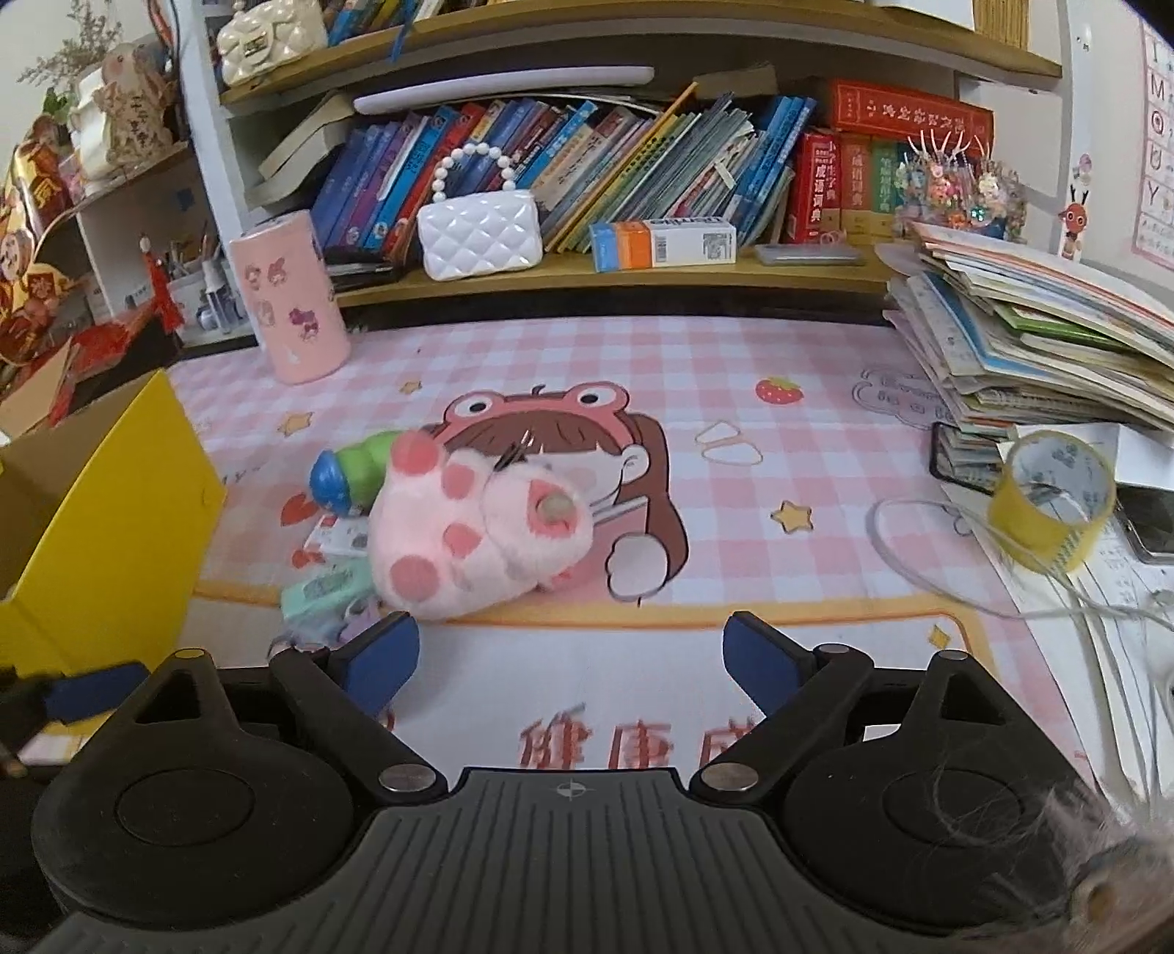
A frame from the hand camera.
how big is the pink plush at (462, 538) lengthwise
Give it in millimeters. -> 95 millimeters
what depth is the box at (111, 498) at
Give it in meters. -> 0.226 meters
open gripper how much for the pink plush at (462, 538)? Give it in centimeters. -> 6.7 centimeters
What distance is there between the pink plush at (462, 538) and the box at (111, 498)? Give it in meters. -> 0.208 meters
